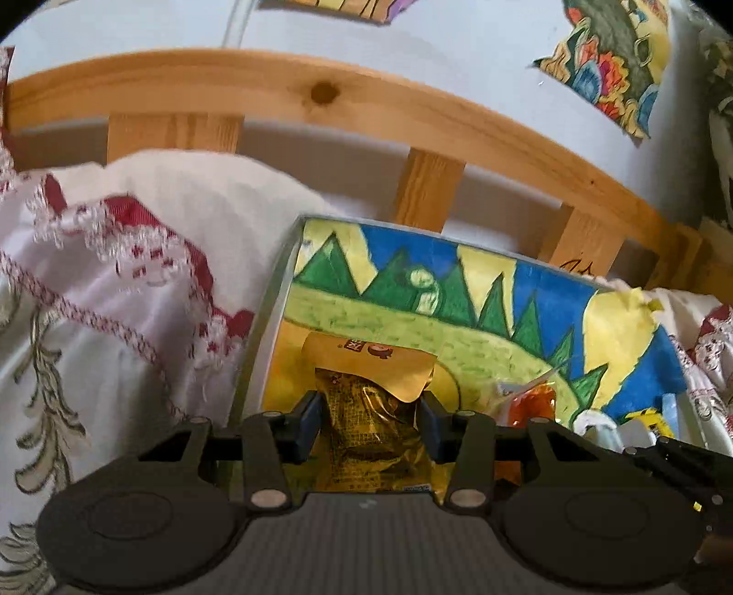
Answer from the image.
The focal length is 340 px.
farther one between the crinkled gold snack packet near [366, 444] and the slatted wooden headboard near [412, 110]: The slatted wooden headboard
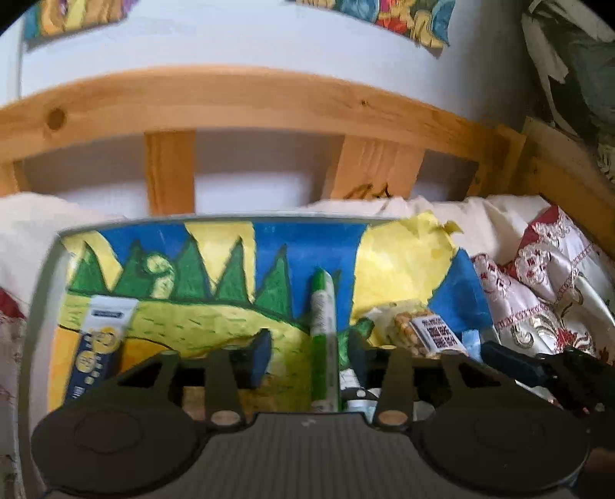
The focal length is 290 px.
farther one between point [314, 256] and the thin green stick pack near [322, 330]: Point [314, 256]
